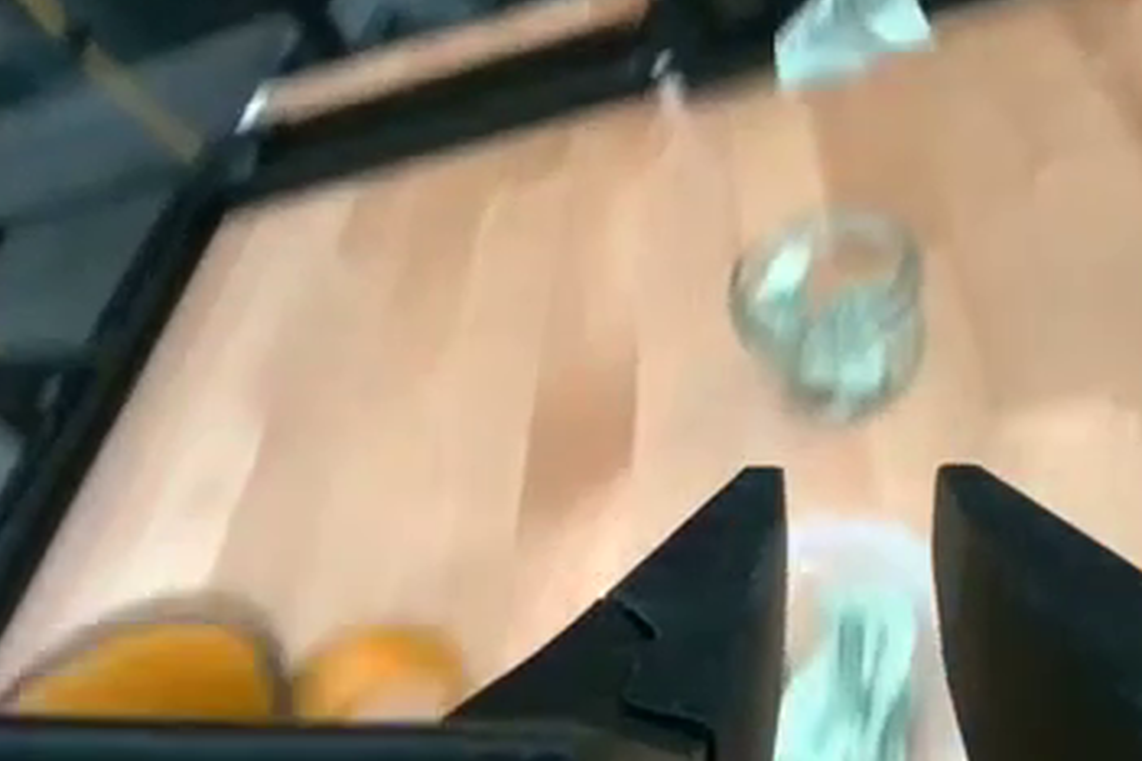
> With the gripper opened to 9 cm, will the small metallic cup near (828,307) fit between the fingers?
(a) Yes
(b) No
a
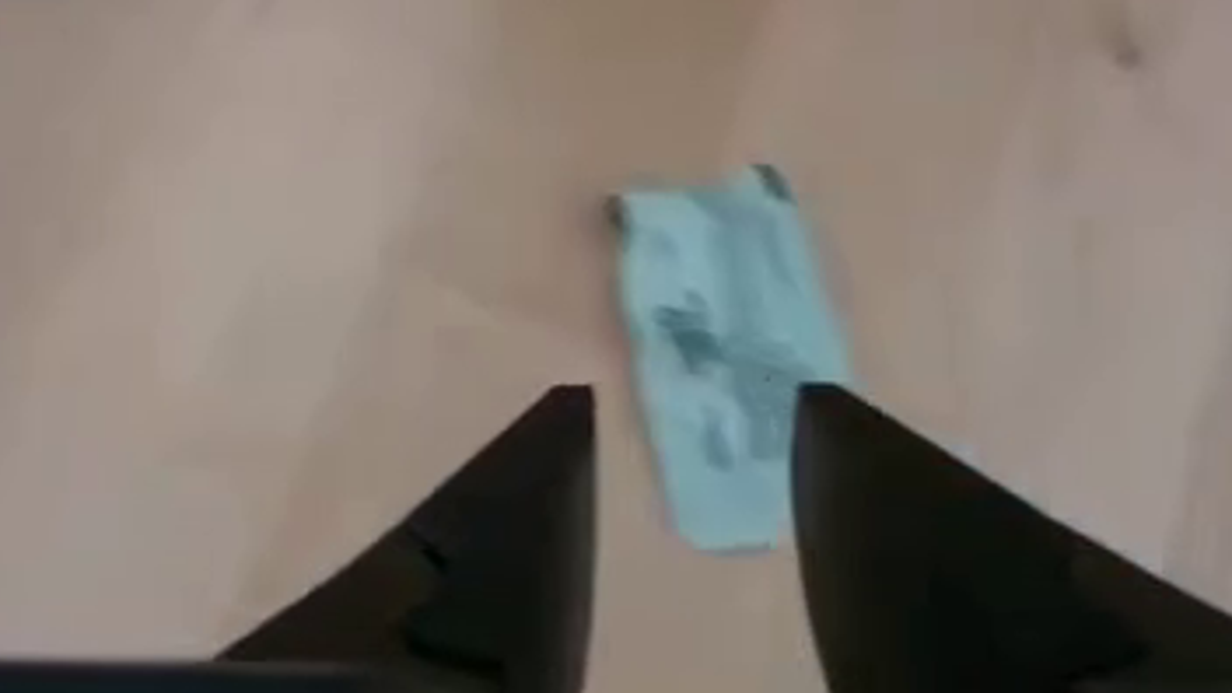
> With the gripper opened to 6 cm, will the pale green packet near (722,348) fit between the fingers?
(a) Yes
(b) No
a
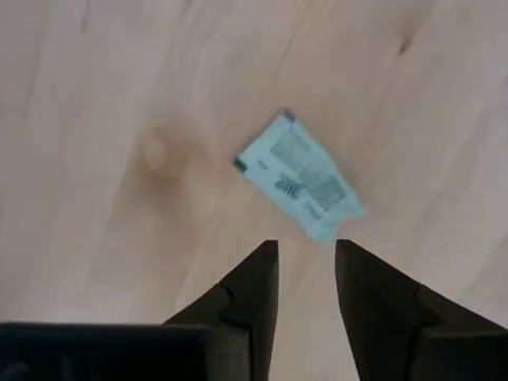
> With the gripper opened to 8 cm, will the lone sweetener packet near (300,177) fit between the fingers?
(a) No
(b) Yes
b
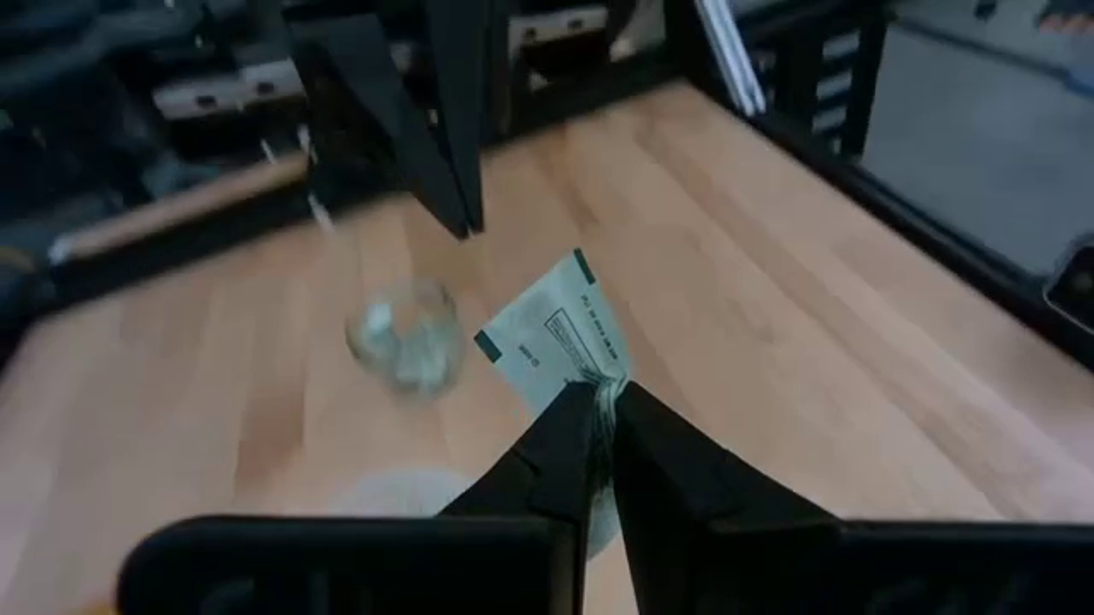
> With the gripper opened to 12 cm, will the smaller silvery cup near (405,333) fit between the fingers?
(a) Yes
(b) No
a
